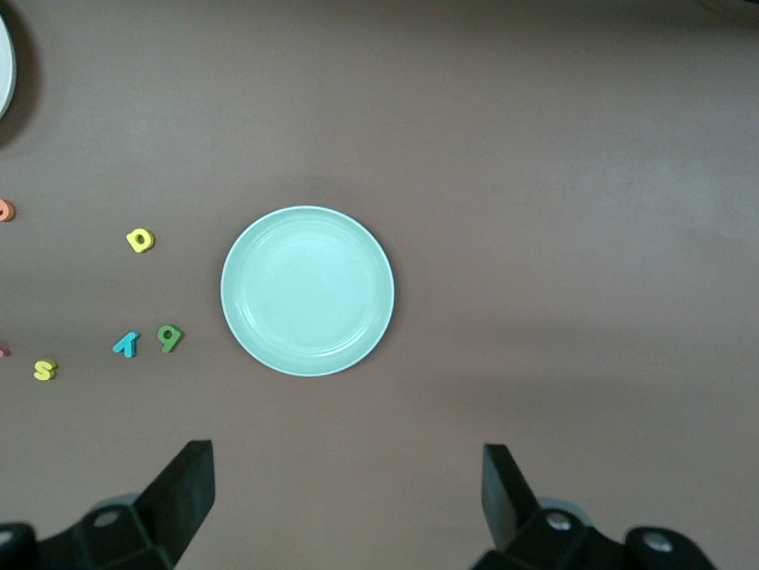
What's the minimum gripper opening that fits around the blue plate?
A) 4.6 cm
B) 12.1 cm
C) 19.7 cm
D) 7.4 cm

C)

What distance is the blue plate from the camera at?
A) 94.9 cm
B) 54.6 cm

B)

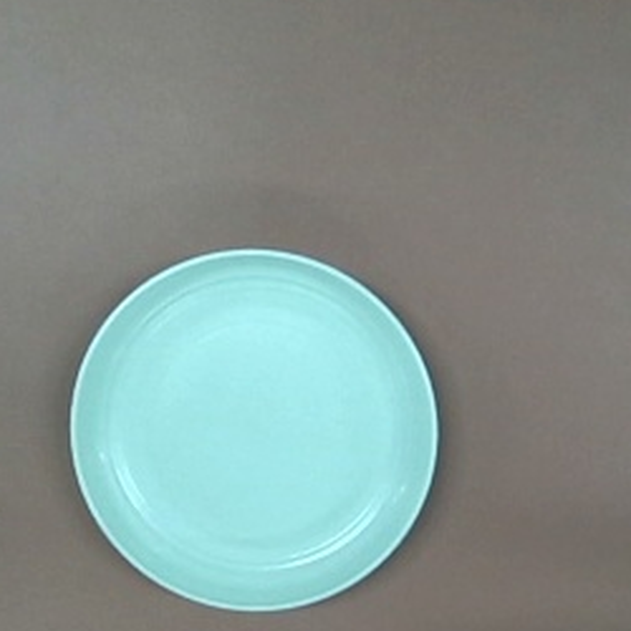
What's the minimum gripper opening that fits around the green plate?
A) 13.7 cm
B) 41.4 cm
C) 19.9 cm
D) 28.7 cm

C)

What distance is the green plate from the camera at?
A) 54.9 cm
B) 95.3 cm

A)

